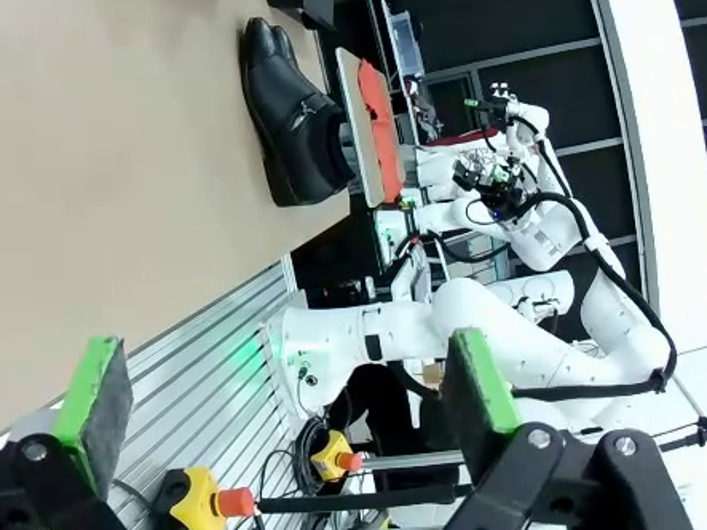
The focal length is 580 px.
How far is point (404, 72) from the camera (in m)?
4.781
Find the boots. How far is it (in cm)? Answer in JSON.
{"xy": [292, 114], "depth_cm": 76.2}
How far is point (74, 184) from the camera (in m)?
0.401
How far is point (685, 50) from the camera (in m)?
3.843
